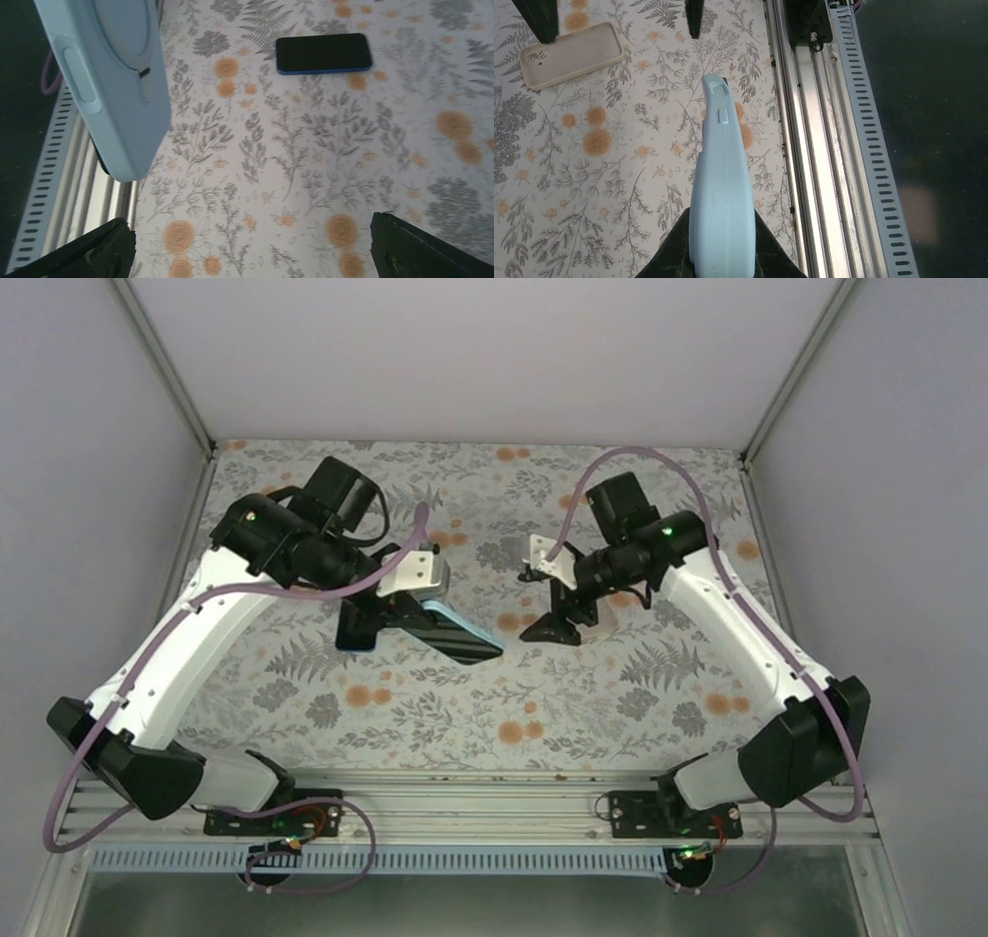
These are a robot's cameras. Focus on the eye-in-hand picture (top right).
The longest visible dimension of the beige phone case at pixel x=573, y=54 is 0.152 m.
